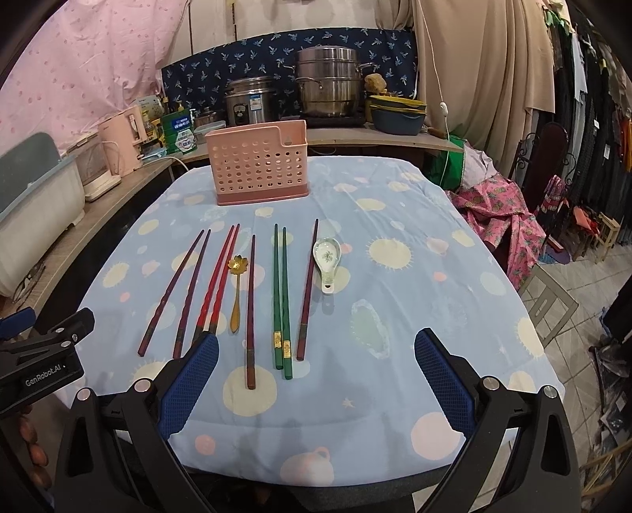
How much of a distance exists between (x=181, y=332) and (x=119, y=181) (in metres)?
0.684

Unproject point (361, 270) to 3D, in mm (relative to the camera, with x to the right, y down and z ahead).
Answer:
(56, 6, 309)

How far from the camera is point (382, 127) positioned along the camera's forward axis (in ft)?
2.698

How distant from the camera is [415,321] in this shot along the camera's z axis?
0.820 ft

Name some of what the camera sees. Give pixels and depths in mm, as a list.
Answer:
- single dark chopstick [250,311]: 265 mm
- rice cooker [249,100]: 856 mm
- blue tablecloth [415,276]: 298 mm
- white ceramic spoon [327,259]: 327 mm
- gold flower-bowl spoon [237,266]: 316 mm
- steel steamer pot [330,80]: 748 mm

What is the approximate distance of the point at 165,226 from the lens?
0.408 metres

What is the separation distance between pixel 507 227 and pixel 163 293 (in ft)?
3.384

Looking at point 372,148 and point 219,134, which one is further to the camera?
point 372,148

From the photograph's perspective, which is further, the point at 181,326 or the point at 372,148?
the point at 372,148

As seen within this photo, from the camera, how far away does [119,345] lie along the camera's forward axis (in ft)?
0.725

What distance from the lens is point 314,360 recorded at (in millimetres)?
222

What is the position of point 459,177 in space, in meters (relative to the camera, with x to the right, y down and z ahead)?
(0.594, -0.370, 0.856)

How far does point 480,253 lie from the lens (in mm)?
328

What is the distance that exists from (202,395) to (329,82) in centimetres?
101.8

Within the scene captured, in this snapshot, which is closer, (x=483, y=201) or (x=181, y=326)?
(x=181, y=326)

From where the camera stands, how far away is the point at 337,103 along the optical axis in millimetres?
827

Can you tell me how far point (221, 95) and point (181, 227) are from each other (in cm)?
114.0

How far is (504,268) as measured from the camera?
70.1cm
